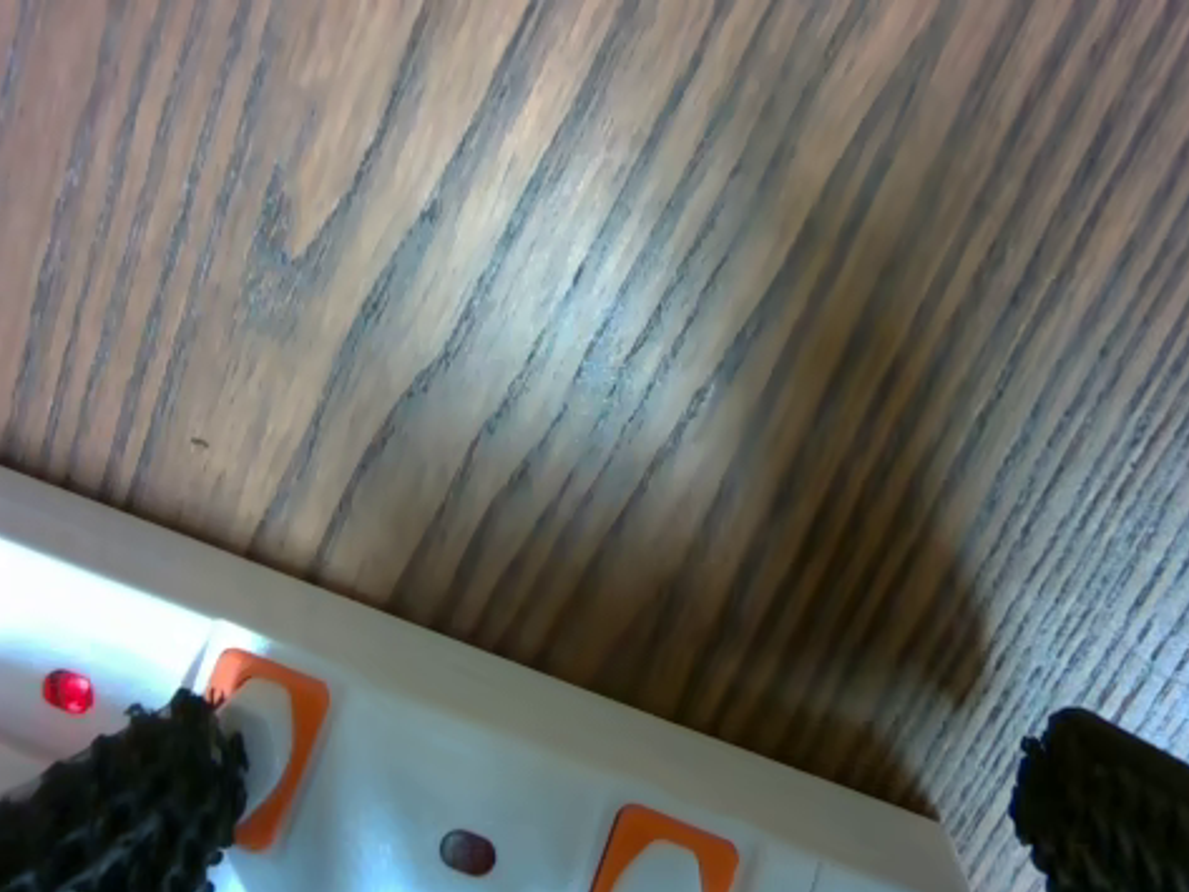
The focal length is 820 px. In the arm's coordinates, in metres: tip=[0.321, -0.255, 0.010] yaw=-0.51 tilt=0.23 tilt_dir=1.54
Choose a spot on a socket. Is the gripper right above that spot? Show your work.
Socket: pixel (476, 780)
Where the gripper would land: (662, 662)
Offset right in the image ≈ -0.021 m
Offset up in the image ≈ -0.006 m
Image right, in the arm's axes = (cos(yaw), sin(yaw)) = (cos(-0.51), sin(-0.51)) = (0.873, -0.488)
Image up, in the arm's axes = (-sin(yaw), cos(yaw)) = (0.488, 0.873)
Move = offset right · image right + offset up · image up = -0.021 · (0.873, -0.488) + (-0.006) · (0.488, 0.873) = (-0.021, 0.005) m
New position = tip + move = (0.321, -0.255) + (-0.021, 0.005) = (0.300, -0.250) m
Length of the move = √((-0.021)² + 0.005²) = 0.022 m
Lined up (within 0.02 m)? 0.022 ≥ 0.02, so no
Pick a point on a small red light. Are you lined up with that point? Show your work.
Small red light: pixel (69, 689)
Where the gripper would land: (662, 662)
Offset right in the image ≈ -0.074 m
Offset up in the image ≈ 0.002 m
Image right, in the arm's axes = (cos(yaw), sin(yaw)) = (cos(-0.51), sin(-0.51)) = (0.873, -0.488)
Image up, in the arm's axes = (-sin(yaw), cos(yaw)) = (0.488, 0.873)
Move = offset right · image right + offset up · image up = -0.074 · (0.873, -0.488) + 0.002 · (0.488, 0.873) = (-0.064, 0.038) m
New position = tip + move = (0.321, -0.255) + (-0.064, 0.038) = (0.257, -0.217) m
Length of the move = √((-0.064)² + 0.038²) = 0.074 m
Lined up (within 0.02 m)? 0.074 ≥ 0.02, so no
